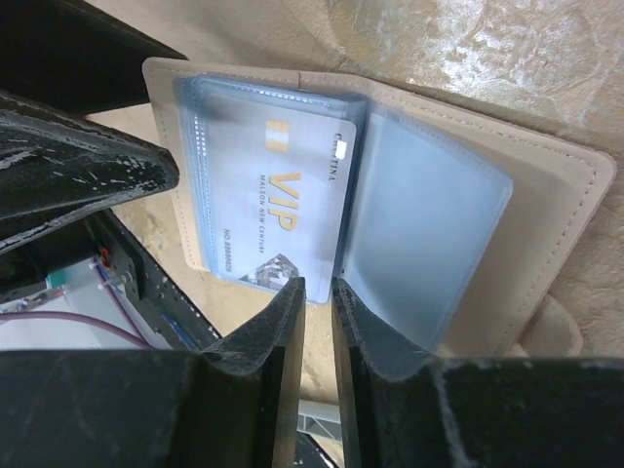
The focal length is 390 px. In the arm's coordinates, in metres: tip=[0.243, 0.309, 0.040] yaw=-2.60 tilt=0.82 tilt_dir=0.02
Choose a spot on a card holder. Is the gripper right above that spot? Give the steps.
Card holder: at (429, 205)
Going straight down, the gripper lands at: (347, 266)
Error right in the image ≈ 0.032 m
Error up in the image ≈ 0.038 m
Image right, in the arm's axes = (cos(yaw), sin(yaw)) = (cos(-2.60), sin(-2.60)) = (-0.857, -0.516)
Image up, in the arm's axes = (-sin(yaw), cos(yaw)) = (0.516, -0.857)
Move = error right × image right + error up × image up = 0.032 × (-0.857, -0.516) + 0.038 × (0.516, -0.857) = (-0.008, -0.049) m
Target = tip + move = (0.243, 0.309) + (-0.008, -0.049) = (0.235, 0.260) m
Length of the move = √((-0.008)² + (-0.049)²) = 0.050 m
Lined up (within 0.02 m)? 0.050 ≥ 0.02, so no
